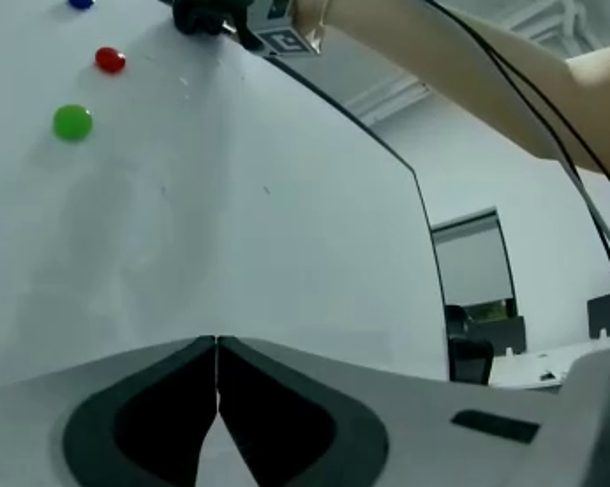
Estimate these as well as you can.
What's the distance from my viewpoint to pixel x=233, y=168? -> Approximately 23.8 centimetres
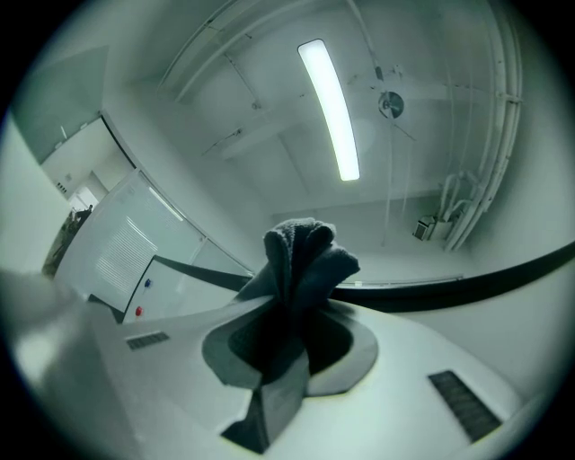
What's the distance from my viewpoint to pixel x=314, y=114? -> Approximately 137.5 centimetres
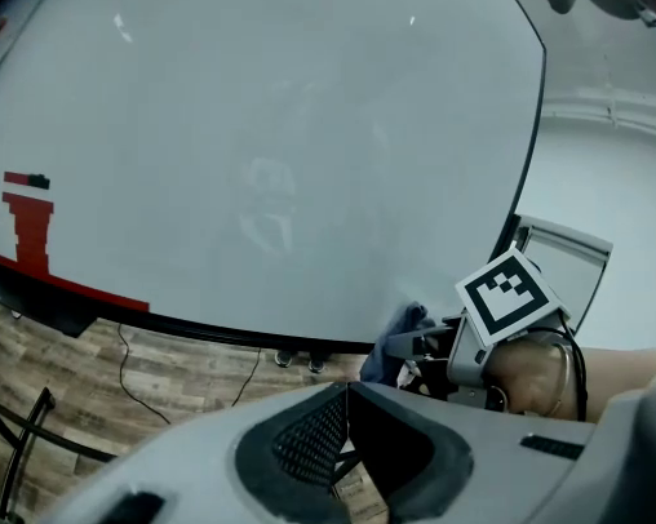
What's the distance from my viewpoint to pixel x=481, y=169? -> Approximately 23.5 centimetres
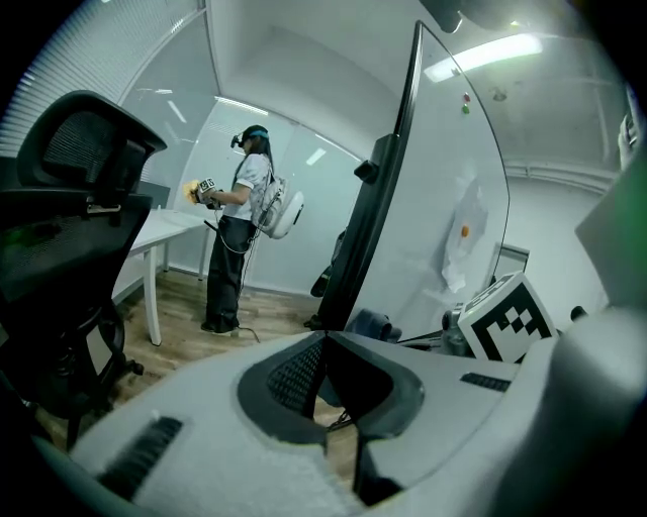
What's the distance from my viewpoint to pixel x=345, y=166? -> Approximately 208.2 centimetres
